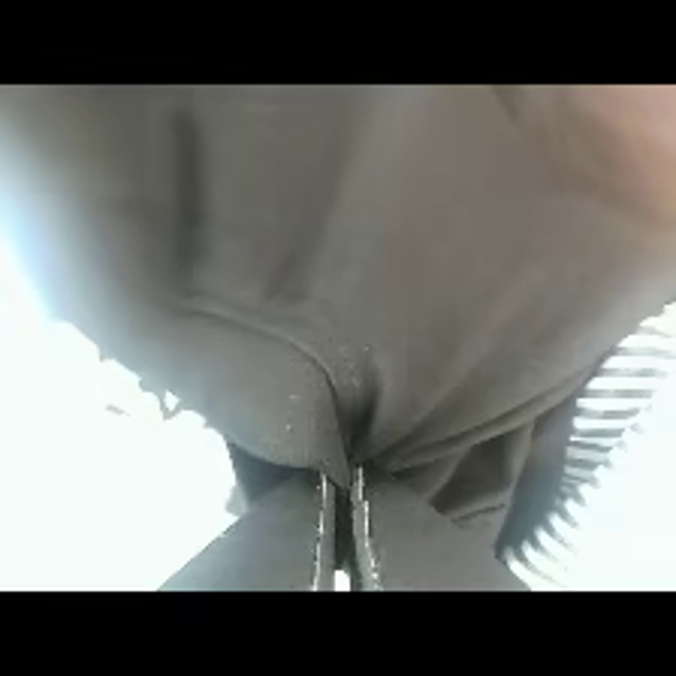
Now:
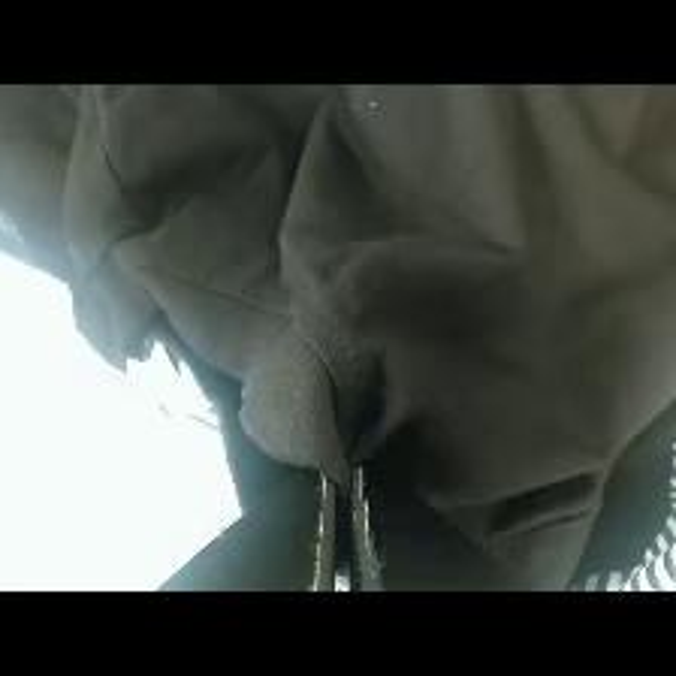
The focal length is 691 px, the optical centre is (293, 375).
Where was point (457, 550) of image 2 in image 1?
on the gripper
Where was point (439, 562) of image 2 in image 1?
on the gripper
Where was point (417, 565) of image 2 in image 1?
on the gripper
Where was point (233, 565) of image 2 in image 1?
on the gripper
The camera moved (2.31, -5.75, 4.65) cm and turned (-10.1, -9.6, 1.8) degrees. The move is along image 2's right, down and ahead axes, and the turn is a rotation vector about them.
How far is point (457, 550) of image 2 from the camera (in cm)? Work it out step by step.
Match in image 1: it moves with the camera, so can't triangulate
Depth ≈ 11.2 cm
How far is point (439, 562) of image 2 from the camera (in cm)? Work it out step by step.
Match in image 1: it moves with the camera, so can't triangulate
Depth ≈ 10.7 cm
